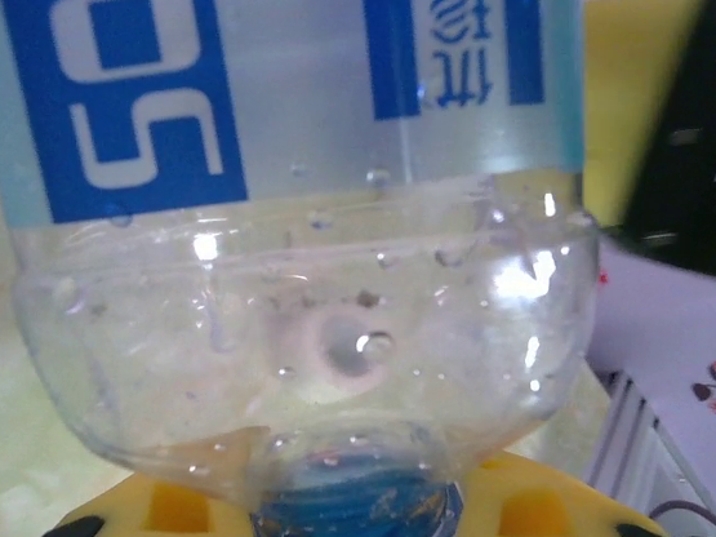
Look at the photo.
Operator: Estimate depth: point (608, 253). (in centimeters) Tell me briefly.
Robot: The distance between the lens and point (608, 253) is 60.5 centimeters.
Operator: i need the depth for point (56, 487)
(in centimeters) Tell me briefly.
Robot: Seen from the camera, point (56, 487) lies at a depth of 23.0 centimeters.
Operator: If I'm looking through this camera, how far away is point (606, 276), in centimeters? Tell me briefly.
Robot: In this image, the depth of point (606, 276) is roughly 61.1 centimeters.
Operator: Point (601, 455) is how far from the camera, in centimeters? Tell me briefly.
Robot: From the viewpoint of this photo, point (601, 455) is 52.4 centimeters away.
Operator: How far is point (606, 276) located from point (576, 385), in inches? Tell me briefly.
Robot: distance from point (606, 276) to point (576, 385) is roughly 5.7 inches
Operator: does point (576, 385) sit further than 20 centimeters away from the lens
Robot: Yes
